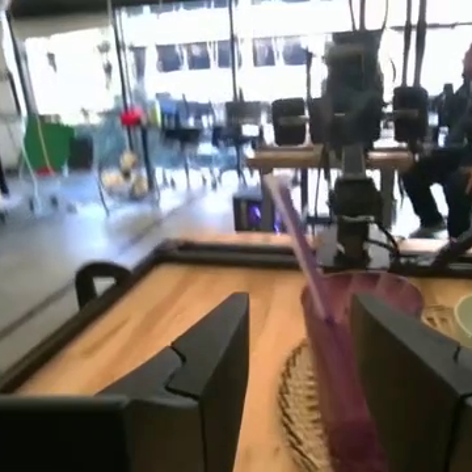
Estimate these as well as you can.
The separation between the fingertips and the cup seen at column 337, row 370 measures 220 millimetres.
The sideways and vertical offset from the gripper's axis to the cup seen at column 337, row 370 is 43 millimetres to the right and 140 millimetres down.
